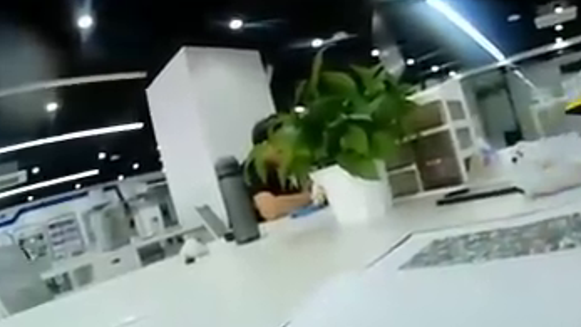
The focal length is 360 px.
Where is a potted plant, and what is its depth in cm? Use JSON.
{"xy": [344, 128], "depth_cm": 64.4}
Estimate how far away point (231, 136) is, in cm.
357.8
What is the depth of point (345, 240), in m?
0.601
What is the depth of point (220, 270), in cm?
64.7
